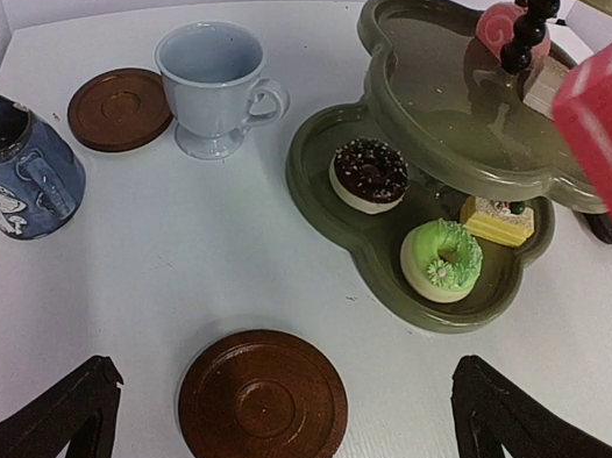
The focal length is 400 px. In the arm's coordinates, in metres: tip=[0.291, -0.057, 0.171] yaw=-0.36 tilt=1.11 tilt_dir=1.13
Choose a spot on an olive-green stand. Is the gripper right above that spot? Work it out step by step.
Olive-green stand: pixel (322, 188)
Going straight down, the gripper lands at: (246, 418)
Error right in the picture ~ 0.056 m
Error up in the picture ~ 0.184 m
Picture right, in the arm's axes = (cos(yaw), sin(yaw)) = (cos(-0.36), sin(-0.36)) = (0.936, -0.352)
Picture up, in the arm's axes = (-sin(yaw), cos(yaw)) = (0.352, 0.936)
Move = error right * picture right + error up * picture up = 0.056 * (0.936, -0.352) + 0.184 * (0.352, 0.936) = (0.117, 0.153) m
Target = tip + move = (0.291, -0.057) + (0.117, 0.153) = (0.408, 0.096) m
Distance to move = sqrt(0.117**2 + 0.153**2) = 0.193 m
Lined up (within 0.02 m)? 0.193 >= 0.02, so no
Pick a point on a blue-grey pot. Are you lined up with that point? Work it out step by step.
Blue-grey pot: pixel (21, 170)
Going straight down, the gripper lands at: (246, 418)
Error right in the picture ~ -0.171 m
Error up in the picture ~ 0.133 m
Picture right, in the arm's axes = (cos(yaw), sin(yaw)) = (cos(-0.36), sin(-0.36)) = (0.936, -0.352)
Picture up, in the arm's axes = (-sin(yaw), cos(yaw)) = (0.352, 0.936)
Move = error right * picture right + error up * picture up = -0.171 * (0.936, -0.352) + 0.133 * (0.352, 0.936) = (-0.113, 0.185) m
Target = tip + move = (0.291, -0.057) + (-0.113, 0.185) = (0.178, 0.128) m
Distance to move = sqrt((-0.113)**2 + 0.185**2) = 0.217 m
Lined up (within 0.02 m)? 0.217 >= 0.02, so no
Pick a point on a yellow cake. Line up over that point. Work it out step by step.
Yellow cake: pixel (497, 220)
Going straight down, the gripper lands at: (246, 418)
Error right in the picture ~ 0.206 m
Error up in the picture ~ 0.147 m
Picture right, in the arm's axes = (cos(yaw), sin(yaw)) = (cos(-0.36), sin(-0.36)) = (0.936, -0.352)
Picture up, in the arm's axes = (-sin(yaw), cos(yaw)) = (0.352, 0.936)
Move = error right * picture right + error up * picture up = 0.206 * (0.936, -0.352) + 0.147 * (0.352, 0.936) = (0.245, 0.065) m
Target = tip + move = (0.291, -0.057) + (0.245, 0.065) = (0.536, 0.008) m
Distance to move = sqrt(0.245**2 + 0.065**2) = 0.253 m
Lined up already (within 0.02 m)? 0.253 >= 0.02, so no
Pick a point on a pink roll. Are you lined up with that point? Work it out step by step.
Pink roll: pixel (493, 24)
Going straight down, the gripper lands at: (246, 418)
Error right in the picture ~ 0.173 m
Error up in the picture ~ 0.255 m
Picture right, in the arm's axes = (cos(yaw), sin(yaw)) = (cos(-0.36), sin(-0.36)) = (0.936, -0.352)
Picture up, in the arm's axes = (-sin(yaw), cos(yaw)) = (0.352, 0.936)
Move = error right * picture right + error up * picture up = 0.173 * (0.936, -0.352) + 0.255 * (0.352, 0.936) = (0.252, 0.178) m
Target = tip + move = (0.291, -0.057) + (0.252, 0.178) = (0.543, 0.121) m
Distance to move = sqrt(0.252**2 + 0.178**2) = 0.309 m
Lined up (within 0.02 m)? 0.309 >= 0.02, so no
